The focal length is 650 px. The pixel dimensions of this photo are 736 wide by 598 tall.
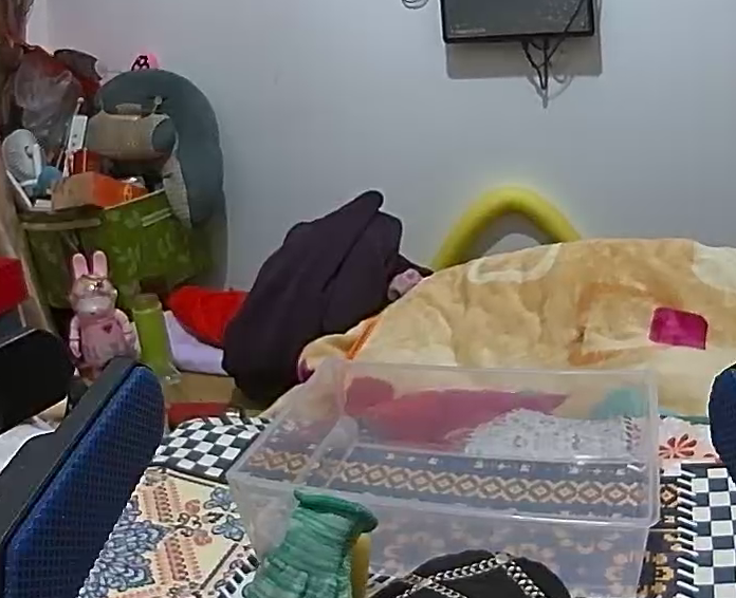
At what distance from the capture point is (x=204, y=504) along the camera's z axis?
488 millimetres

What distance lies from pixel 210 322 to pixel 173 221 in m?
0.669

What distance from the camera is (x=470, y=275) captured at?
3.480 ft

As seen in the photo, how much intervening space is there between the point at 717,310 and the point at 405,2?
1209 mm

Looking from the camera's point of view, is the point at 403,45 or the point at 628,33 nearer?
the point at 628,33

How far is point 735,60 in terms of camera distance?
1.385 m

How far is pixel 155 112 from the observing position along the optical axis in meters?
1.877

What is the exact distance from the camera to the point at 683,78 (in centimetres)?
145.2

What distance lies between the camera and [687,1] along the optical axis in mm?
1372

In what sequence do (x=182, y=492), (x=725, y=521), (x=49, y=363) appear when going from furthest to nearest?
(x=182, y=492), (x=725, y=521), (x=49, y=363)

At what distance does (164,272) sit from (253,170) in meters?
0.421

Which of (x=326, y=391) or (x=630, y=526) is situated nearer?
(x=630, y=526)

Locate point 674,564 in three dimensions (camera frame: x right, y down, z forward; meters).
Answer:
(0.183, 0.174, 0.354)

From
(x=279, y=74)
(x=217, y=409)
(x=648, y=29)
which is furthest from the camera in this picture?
(x=279, y=74)

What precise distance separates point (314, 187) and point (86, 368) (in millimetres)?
927

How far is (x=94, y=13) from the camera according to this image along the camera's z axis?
1995 mm

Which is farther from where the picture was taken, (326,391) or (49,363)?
(326,391)

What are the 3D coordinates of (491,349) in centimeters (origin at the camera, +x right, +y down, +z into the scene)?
(17.6, 7.5, 93.7)

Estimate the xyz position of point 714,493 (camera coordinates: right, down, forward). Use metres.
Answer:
(0.236, 0.147, 0.400)

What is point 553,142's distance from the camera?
1640mm

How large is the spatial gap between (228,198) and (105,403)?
201.6 centimetres

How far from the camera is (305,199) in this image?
1957mm

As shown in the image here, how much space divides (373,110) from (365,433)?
139.3 centimetres
